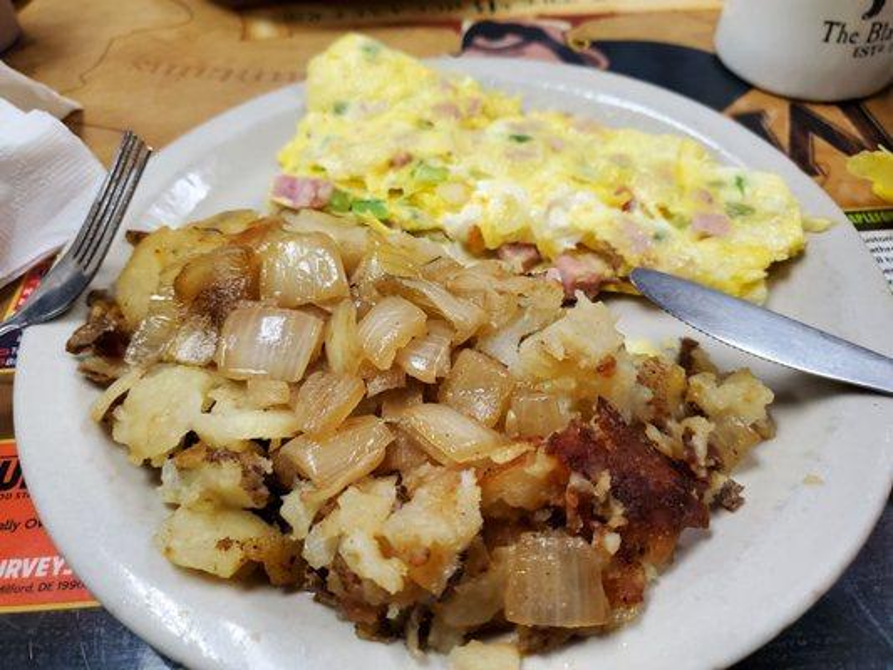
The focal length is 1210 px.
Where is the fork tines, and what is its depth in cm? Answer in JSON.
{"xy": [109, 203], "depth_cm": 35.9}
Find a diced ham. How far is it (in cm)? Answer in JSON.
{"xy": [302, 191], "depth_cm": 39.3}
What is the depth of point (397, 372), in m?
0.303
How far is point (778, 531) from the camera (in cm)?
29.7
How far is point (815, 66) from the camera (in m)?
0.451
